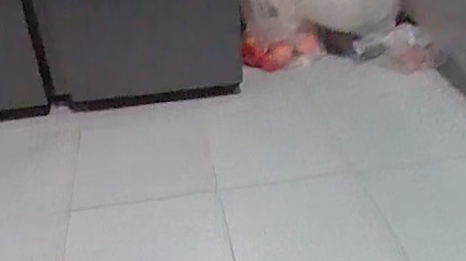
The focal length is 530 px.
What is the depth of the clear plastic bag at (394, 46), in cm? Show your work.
Opposite edges: (353, 47), (433, 47)
Physical size ~ 23.7 cm
Size in pixels = 433 - 353 = 80 px
Depth = focal length * physical size / size in pixels = 530 * 23.7 / 80 = 157.0 cm
